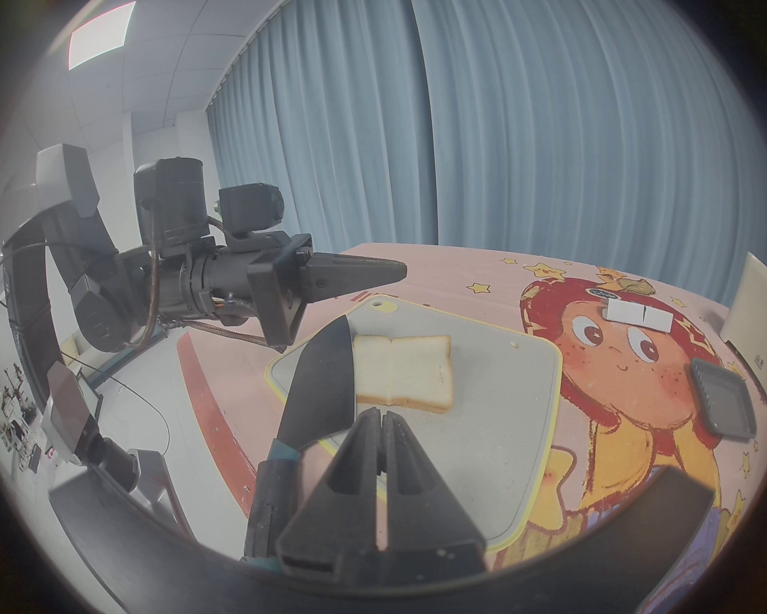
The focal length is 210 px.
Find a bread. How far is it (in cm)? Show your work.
Position in the image: (406, 371)
Opposite edges: (354, 373), (452, 374)
Size in the image = √((452 − 354)² + (374 − 373)²) = 98 px
Actual size ≈ 8.3 cm
Depth = focal length × actual size / size in the image = 210 × 8.3 / 98 = 17.8 cm
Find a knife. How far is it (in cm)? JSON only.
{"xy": [320, 403], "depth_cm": 15.1}
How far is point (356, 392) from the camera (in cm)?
15.8
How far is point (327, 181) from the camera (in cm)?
130.4
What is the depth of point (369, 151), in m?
1.011
